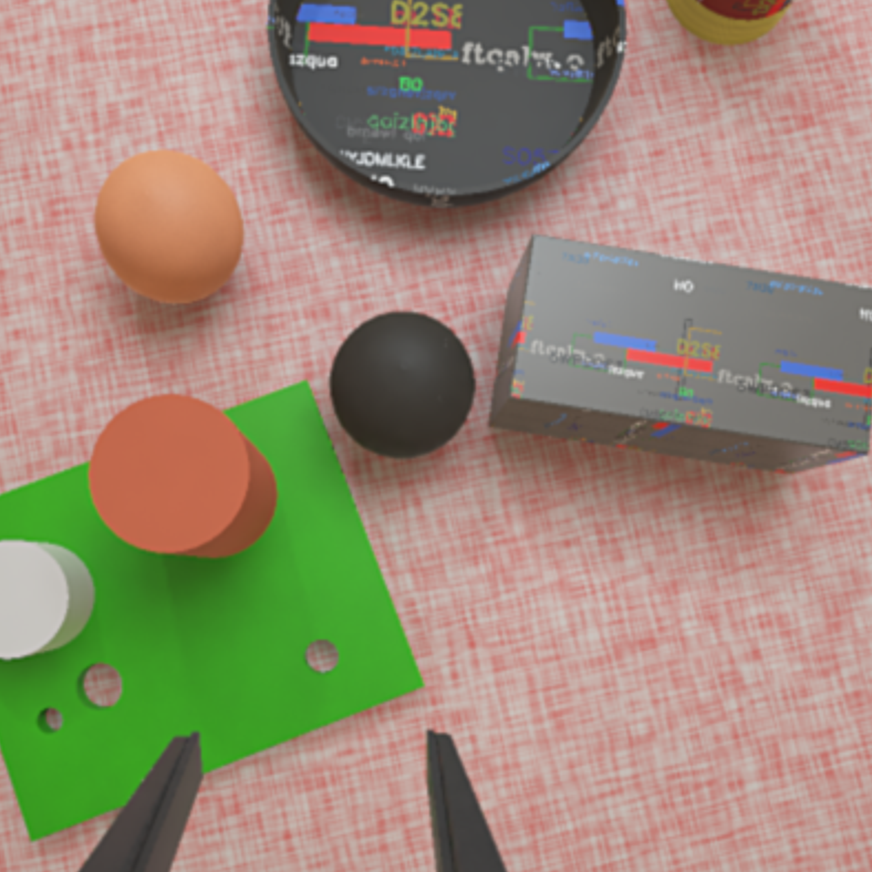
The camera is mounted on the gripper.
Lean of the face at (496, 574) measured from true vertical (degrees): 90
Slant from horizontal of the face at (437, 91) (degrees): 0
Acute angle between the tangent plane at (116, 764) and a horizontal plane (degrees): 0
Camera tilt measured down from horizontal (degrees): 78
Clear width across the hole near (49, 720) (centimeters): 1.0
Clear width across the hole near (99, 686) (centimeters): 1.8
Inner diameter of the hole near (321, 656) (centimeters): 1.4
